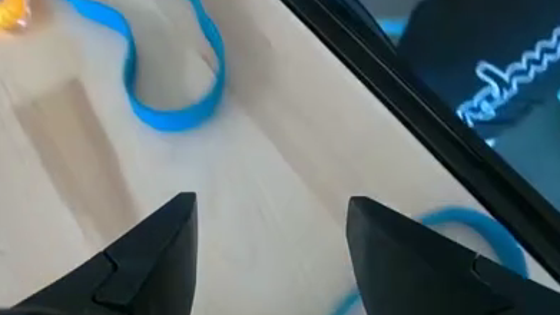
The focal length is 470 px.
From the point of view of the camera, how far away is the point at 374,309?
9.5 cm

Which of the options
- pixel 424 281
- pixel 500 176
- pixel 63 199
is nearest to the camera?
pixel 424 281

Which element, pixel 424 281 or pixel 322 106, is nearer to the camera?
pixel 424 281

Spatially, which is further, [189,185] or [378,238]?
[189,185]

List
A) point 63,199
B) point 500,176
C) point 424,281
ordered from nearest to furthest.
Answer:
point 424,281 → point 63,199 → point 500,176

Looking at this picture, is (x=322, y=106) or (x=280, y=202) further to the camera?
(x=322, y=106)

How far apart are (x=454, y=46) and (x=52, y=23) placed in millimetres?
457

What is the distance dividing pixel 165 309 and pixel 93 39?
16.9cm

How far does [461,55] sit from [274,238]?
44.0 cm

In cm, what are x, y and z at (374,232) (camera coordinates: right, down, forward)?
(1.8, 1.4, 9.2)

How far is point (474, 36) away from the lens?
53.7 cm

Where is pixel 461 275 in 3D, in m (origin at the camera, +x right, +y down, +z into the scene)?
(0.026, 0.017, 0.071)

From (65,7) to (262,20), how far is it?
0.317ft

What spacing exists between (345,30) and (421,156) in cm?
7.0

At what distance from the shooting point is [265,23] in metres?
0.22

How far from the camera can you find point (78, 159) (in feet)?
0.59

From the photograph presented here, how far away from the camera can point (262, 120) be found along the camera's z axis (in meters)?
0.20

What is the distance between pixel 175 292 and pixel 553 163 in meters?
1.18

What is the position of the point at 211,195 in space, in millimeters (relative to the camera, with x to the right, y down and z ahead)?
(-27, 15, 182)

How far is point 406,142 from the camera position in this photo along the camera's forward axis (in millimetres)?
202

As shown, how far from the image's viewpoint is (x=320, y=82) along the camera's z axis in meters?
0.21

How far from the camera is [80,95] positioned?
0.637 feet

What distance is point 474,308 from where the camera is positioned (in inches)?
2.51
